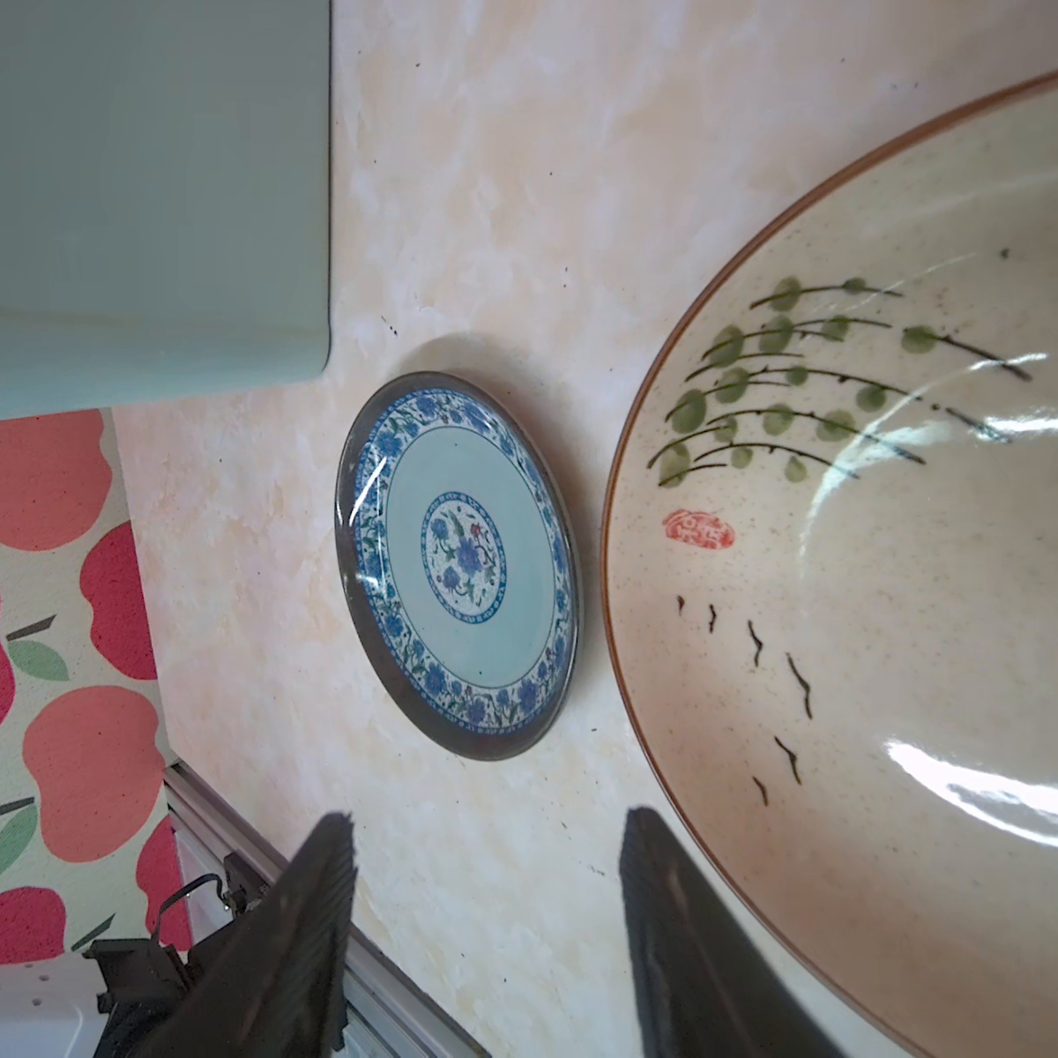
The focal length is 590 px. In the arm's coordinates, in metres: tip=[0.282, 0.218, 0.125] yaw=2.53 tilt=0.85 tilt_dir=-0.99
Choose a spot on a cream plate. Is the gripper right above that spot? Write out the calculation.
Cream plate: pixel (1004, 569)
Where the gripper would land: (749, 645)
Offset right in the picture ~ 0.049 m
Offset up in the picture ~ 0.029 m
Picture right, in the arm's axes = (cos(yaw), sin(yaw)) = (cos(2.53), sin(2.53)) = (-0.819, 0.574)
Picture up, in the arm's axes = (-sin(yaw), cos(yaw)) = (-0.574, -0.819)
Move = offset right * picture right + offset up * picture up = 0.049 * (-0.819, 0.574) + 0.029 * (-0.574, -0.819) = (-0.057, 0.004) m
Target = tip + move = (0.282, 0.218) + (-0.057, 0.004) = (0.225, 0.222) m
Length of the move = sqrt((-0.057)**2 + 0.004**2) = 0.057 m
Lined up (within 0.02 m)? 0.057 >= 0.02, so no
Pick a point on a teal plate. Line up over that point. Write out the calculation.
Teal plate: pixel (458, 569)
Where the gripper would land: (749, 645)
Offset right in the picture ~ -0.126 m
Offset up in the picture ~ -0.007 m (as if seen from straight overhead; perspective puts the point's pixel above the landing spot)
Picture right, in the arm's axes = (cos(yaw), sin(yaw)) = (cos(2.53), sin(2.53)) = (-0.819, 0.574)
Picture up, in the arm's axes = (-sin(yaw), cos(yaw)) = (-0.574, -0.819)
Move = offset right * picture right + offset up * picture up = -0.126 * (-0.819, 0.574) + (-0.007) * (-0.574, -0.819) = (0.107, -0.067) m
Target = tip + move = (0.282, 0.218) + (0.107, -0.067) = (0.389, 0.151) m
Length of the move = sqrt(0.107**2 + (-0.067)**2) = 0.126 m
Lined up before the move (within 0.02 m)? 0.126 >= 0.02, so no
